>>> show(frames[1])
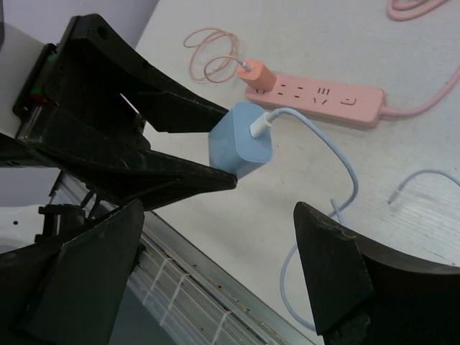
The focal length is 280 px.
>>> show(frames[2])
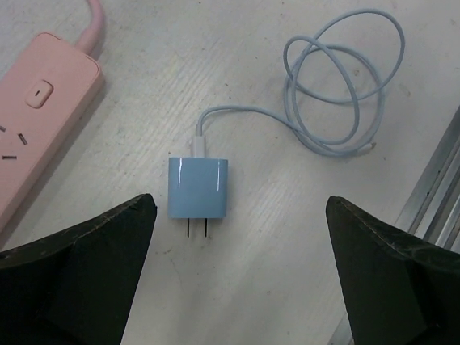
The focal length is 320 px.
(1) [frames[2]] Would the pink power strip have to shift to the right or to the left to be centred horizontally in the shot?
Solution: right
